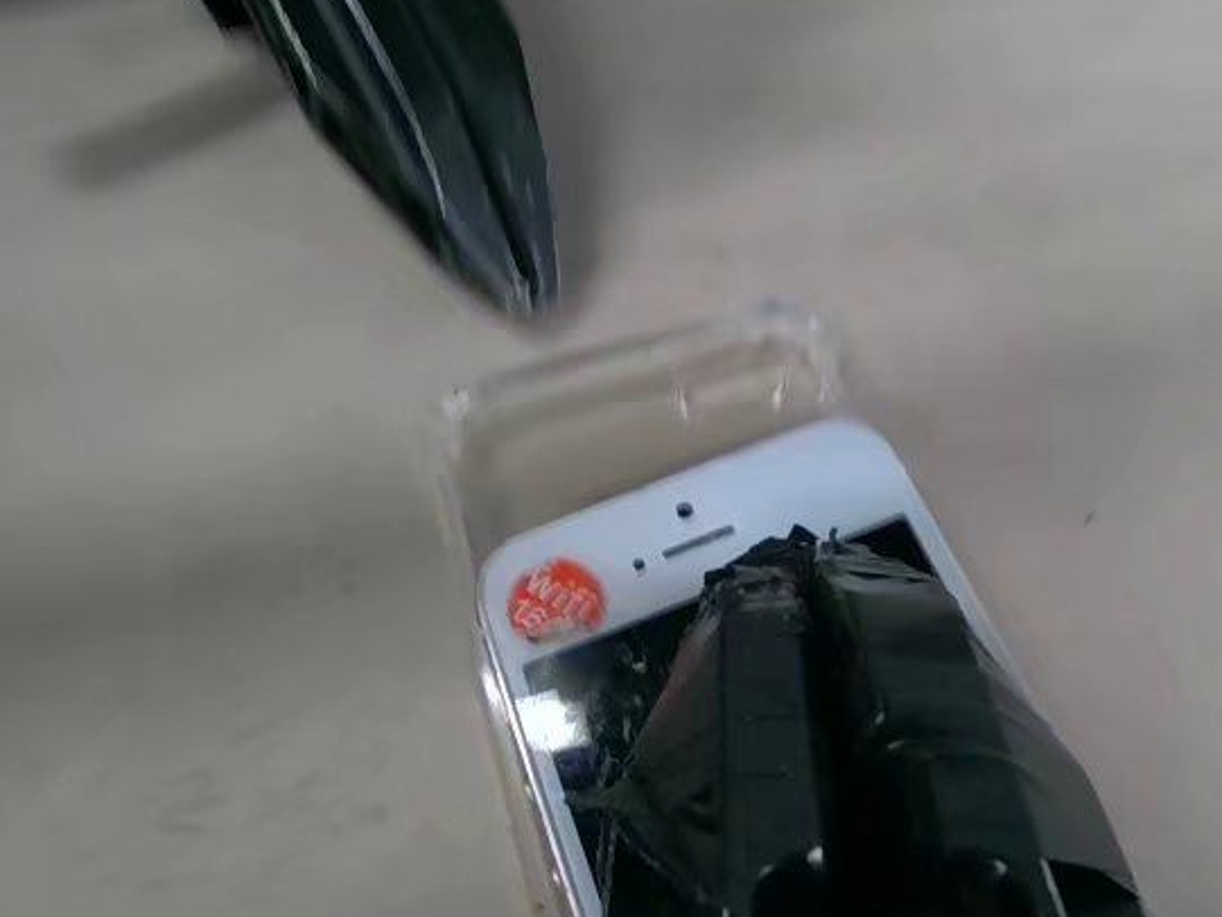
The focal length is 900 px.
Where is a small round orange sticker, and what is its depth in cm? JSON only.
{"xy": [554, 597], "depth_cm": 11.4}
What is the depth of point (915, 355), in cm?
13.7
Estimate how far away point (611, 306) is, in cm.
14.0
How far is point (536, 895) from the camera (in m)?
0.107
